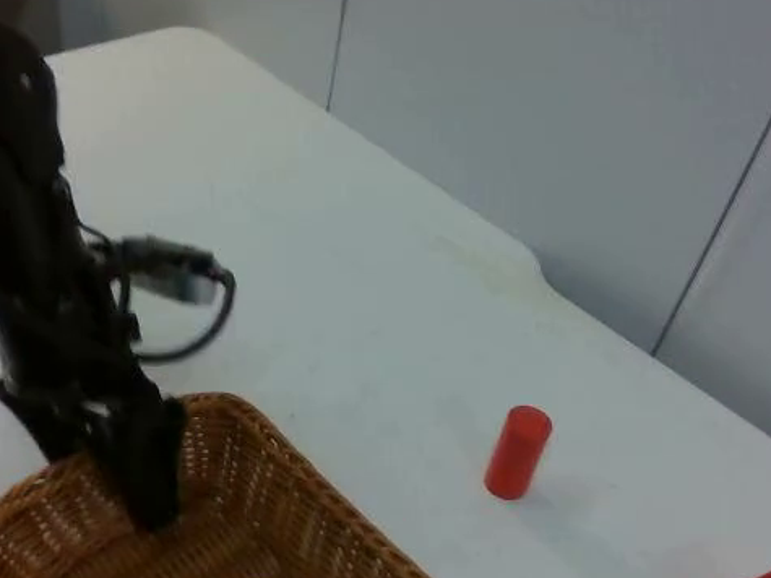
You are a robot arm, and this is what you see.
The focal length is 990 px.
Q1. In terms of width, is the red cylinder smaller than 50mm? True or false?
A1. True

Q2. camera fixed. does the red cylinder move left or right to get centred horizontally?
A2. left

